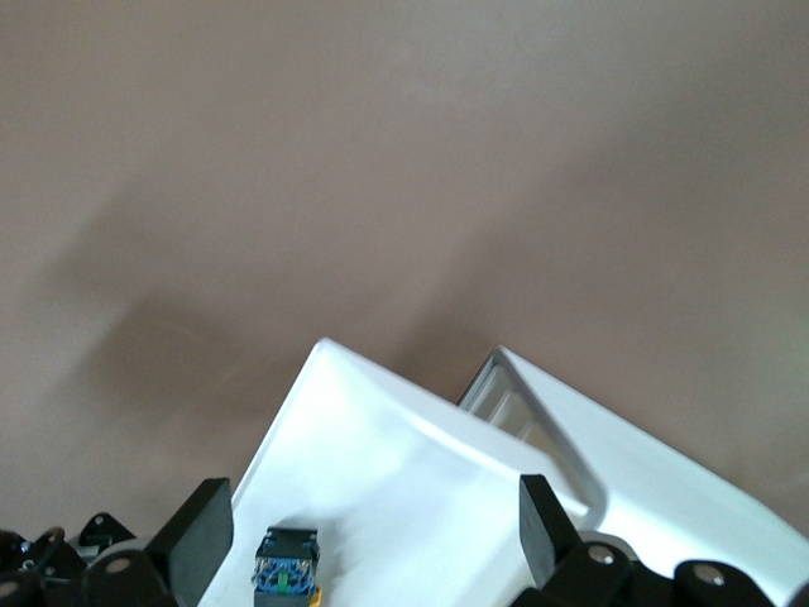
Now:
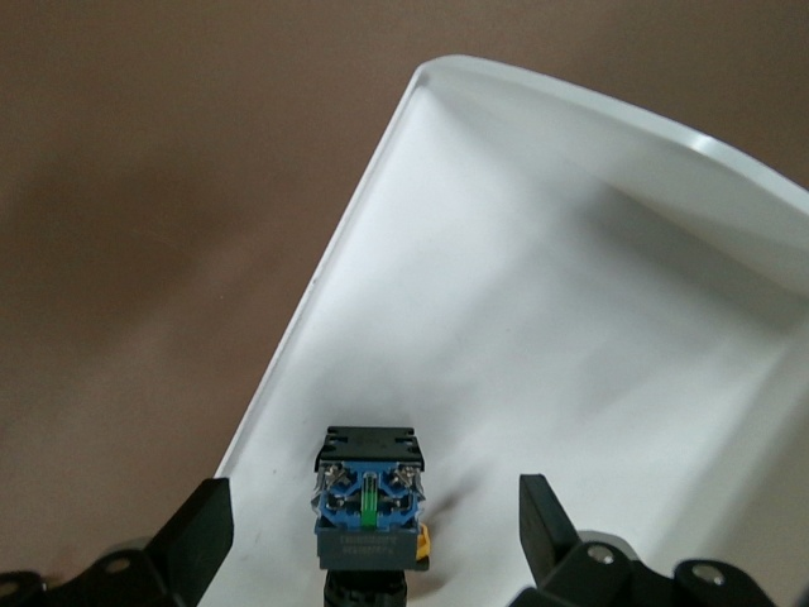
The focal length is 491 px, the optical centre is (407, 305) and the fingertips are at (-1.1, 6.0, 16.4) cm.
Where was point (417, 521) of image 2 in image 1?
[312, 589]
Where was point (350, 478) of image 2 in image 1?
[272, 566]
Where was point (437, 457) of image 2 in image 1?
[334, 546]
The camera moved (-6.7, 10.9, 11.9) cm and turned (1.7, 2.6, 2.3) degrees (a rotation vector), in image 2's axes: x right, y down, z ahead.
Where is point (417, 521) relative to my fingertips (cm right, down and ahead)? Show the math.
In image 1: (312, 589)
Lens distortion: small
Without the rotation = (312, 589) rotated by (-1.7, -2.6, -2.3) degrees = (299, 616)
Shift in x = 299 - 417 = -118 px
Pixels from centre = 299 - 407 = -108 px
Depth = (focal length * move right - pixels from centre * move ahead) / shift = (491 * (-6.7) - (-108) * 11.9) / (-118) = (-3289.7 - (-1285.2)) / (-118) = -2004.5 / (-118) = 17.0 cm
Right of the camera = (x - centre x) * depth / focal length = (417 - 407) * 17.0 / 491 = 0.3 cm
Down from the camera = (y - centre y) * depth / focal length = (521 - 305) * 17.0 / 491 = 7.5 cm
From the fingertips = (right, down, depth) - fingertips = (0.3, 7.5, 17.0) - (-1.1, 6.0, 16.4) = (1.4, 1.5, 0.6) cm
Would the fingertips close on that exact spot? maybe
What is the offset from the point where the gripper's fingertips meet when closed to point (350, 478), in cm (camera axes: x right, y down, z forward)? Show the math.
In image 1: (272, 566)
Lens distortion: small
Without the rotation = (272, 566) rotated by (-1.7, -2.6, -2.3) degrees = (256, 595)
Shift in y = 595 - 478 = 117 px
Pixels from centre = 595 - 305 = 290 px
Depth = (focal length * move down - pixels from centre * move ahead) / shift = (491 * 10.9 - 290 * 11.9) / 117 = (5351.9 - 3451) / 117 = 1900.9 / 117 = 16.2 cm
Right of the camera = (x - centre x) * depth / focal length = (350 - 407) * 16.2 / 491 = -1.9 cm
Down from the camera = (y - centre y) * depth / focal length = (478 - 305) * 16.2 / 491 = 5.7 cm
From the fingertips = (right, down, depth) - fingertips = (-1.9, 5.7, 16.2) - (-1.1, 6.0, 16.4) = (-0.8, -0.3, -0.2) cm
Would the fingertips close on that exact spot? yes
